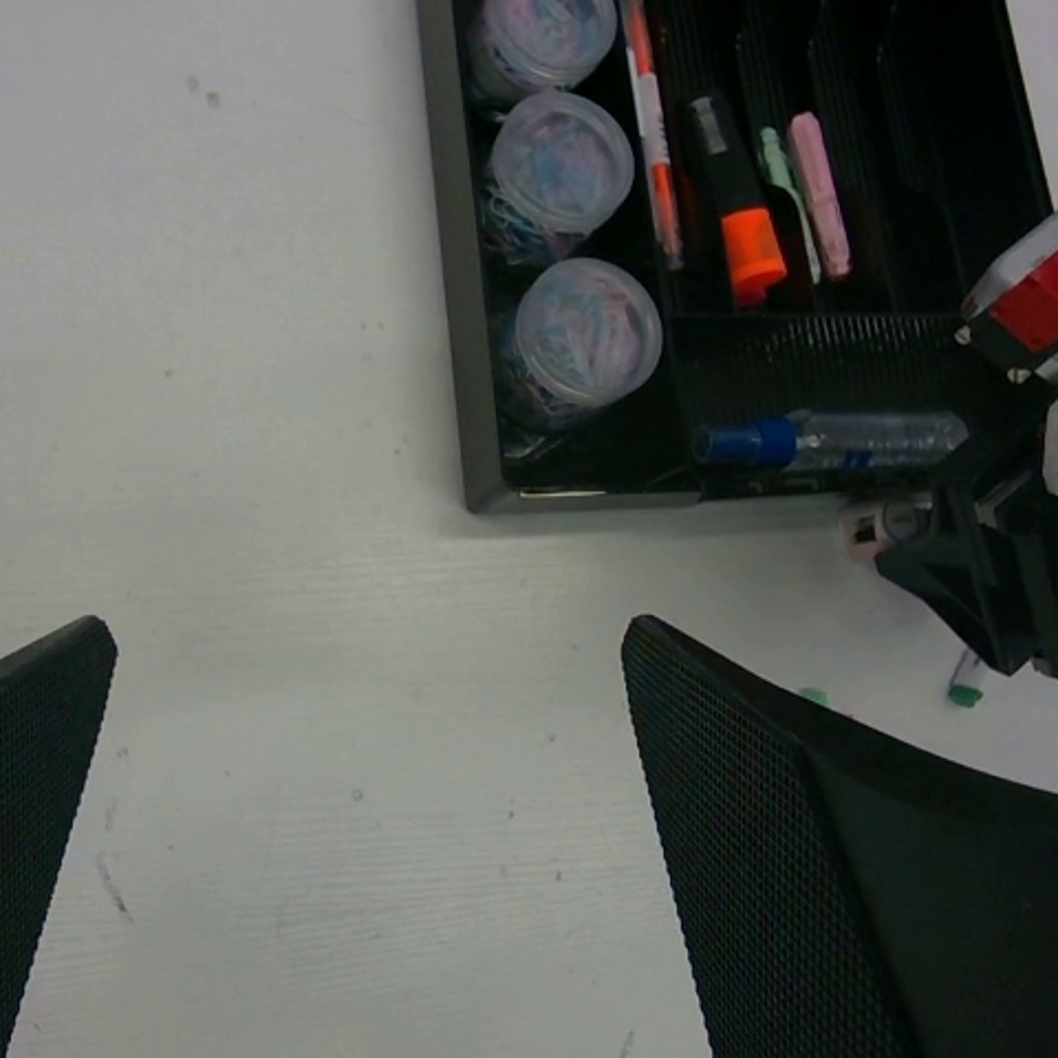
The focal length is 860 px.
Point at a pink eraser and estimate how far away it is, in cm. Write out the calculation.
Position in the image: (821, 197)
Edge pixels: (799, 116), (840, 278)
Apparent size = √((840 − 799)² + (278 − 116)²) = 167 px
Physical size ≈ 8.6 cm
Distance from the camera = focal length × physical size ÷ apparent size = 860 × 8.6 ÷ 167 = 44.3 cm
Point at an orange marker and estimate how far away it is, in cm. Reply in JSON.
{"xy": [748, 234], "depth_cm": 38.8}
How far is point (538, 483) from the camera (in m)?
0.38
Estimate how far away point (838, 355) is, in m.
0.42
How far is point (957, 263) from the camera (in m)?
0.44
